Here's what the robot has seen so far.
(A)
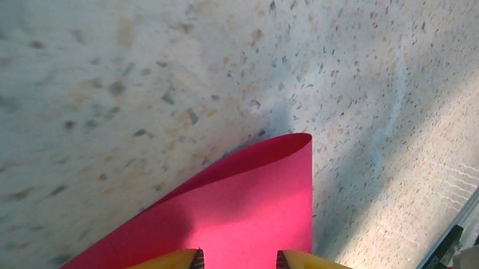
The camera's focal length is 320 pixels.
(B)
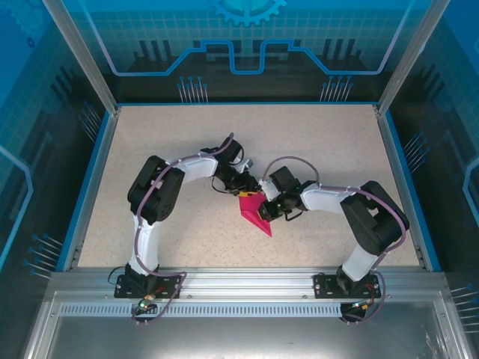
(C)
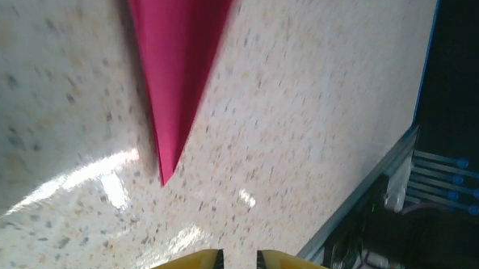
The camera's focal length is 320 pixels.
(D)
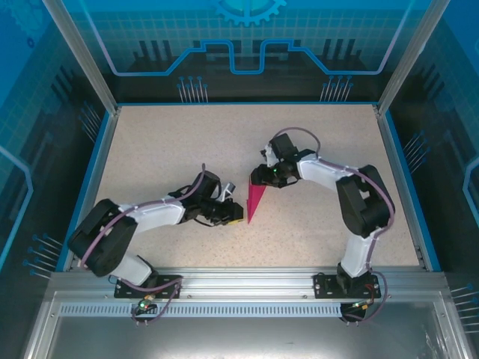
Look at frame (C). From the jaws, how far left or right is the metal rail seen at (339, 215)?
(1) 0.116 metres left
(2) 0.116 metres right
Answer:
(2)
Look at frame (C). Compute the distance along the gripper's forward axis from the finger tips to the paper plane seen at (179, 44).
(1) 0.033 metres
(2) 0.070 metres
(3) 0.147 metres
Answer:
(2)
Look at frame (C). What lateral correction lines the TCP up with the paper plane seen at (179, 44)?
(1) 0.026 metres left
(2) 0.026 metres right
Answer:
(1)
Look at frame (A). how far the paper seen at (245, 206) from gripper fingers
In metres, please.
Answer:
0.019 metres
